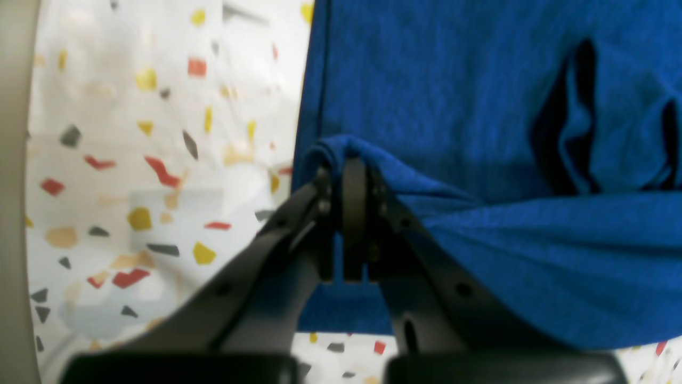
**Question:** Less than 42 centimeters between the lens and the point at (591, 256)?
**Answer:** yes

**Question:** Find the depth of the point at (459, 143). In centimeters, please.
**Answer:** 16.6 centimeters

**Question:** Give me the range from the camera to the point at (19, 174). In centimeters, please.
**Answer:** 14.8 centimeters

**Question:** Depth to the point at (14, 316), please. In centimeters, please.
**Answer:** 15.8 centimeters

